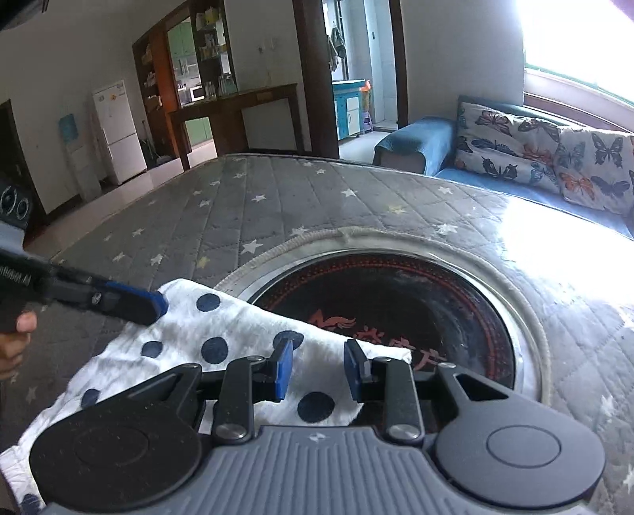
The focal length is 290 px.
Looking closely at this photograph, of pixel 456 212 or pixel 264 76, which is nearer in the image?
pixel 456 212

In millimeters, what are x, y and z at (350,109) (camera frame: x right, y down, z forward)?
(366, -1846, 2900)

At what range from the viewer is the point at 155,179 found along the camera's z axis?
10.326ft

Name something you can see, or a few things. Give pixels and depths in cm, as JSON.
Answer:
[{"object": "round black hotplate", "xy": [415, 300], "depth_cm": 24.6}, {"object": "white fridge", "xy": [119, 130], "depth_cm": 293.2}, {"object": "grey star-quilted table", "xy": [277, 205], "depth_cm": 41.0}]

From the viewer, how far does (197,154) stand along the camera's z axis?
3.69 meters

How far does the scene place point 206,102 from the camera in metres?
1.68

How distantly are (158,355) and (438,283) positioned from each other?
0.24 metres

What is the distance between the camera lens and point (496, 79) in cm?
122.4

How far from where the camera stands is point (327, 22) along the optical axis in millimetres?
2607

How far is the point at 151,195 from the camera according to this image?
0.55m

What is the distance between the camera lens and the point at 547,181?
1.08 metres

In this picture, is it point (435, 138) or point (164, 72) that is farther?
point (164, 72)

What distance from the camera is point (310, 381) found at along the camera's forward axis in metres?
0.17

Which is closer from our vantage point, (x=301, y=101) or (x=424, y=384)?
(x=424, y=384)

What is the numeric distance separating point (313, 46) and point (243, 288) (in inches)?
93.50

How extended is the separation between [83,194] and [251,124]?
106.06 inches

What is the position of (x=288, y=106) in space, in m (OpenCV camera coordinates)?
(-0.248, -1.443, 2.222)

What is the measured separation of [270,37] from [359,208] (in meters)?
2.47
